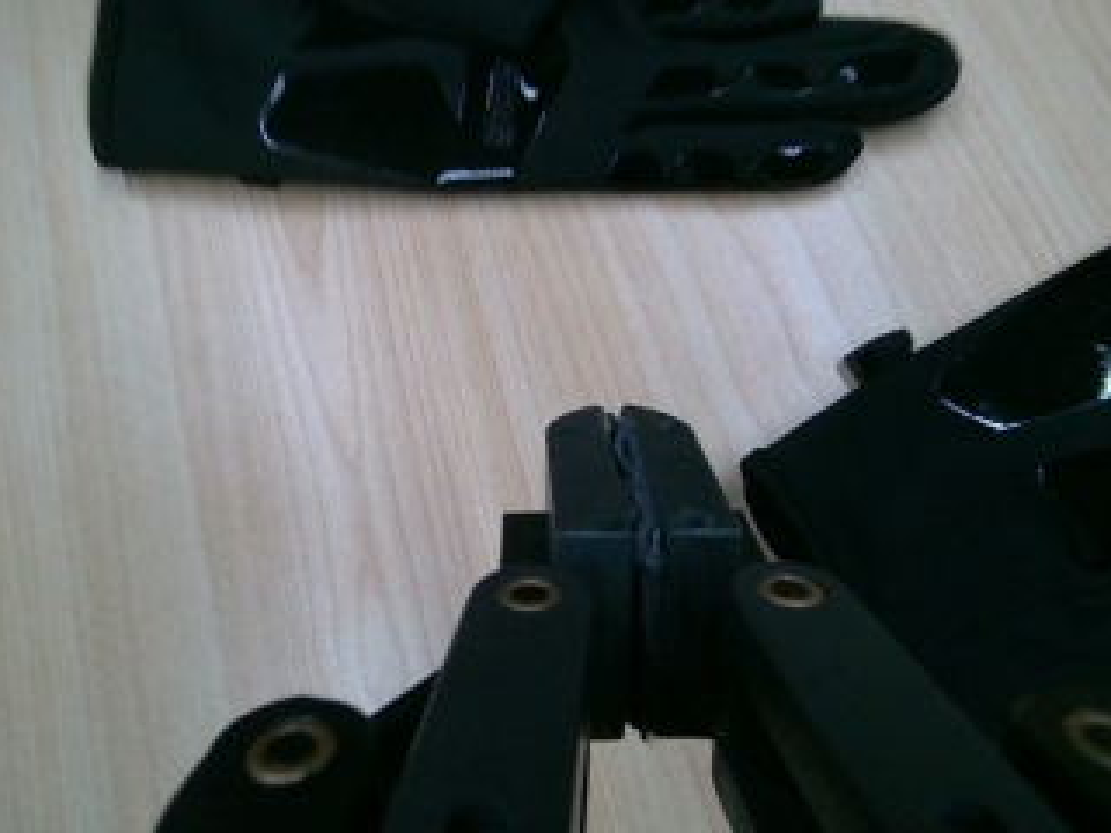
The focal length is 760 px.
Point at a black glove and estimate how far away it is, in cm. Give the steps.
Location: (428, 95)
Opposite edges: (92, 93), (949, 93)
Size in the image = 949 - 92 = 857 px
True size ≈ 21.6 cm
Depth = focal length · true size / size in the image = 760 · 21.6 / 857 = 19.2 cm
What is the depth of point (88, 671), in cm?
16.7
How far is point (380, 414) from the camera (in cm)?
18.0
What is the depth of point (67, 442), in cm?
18.1
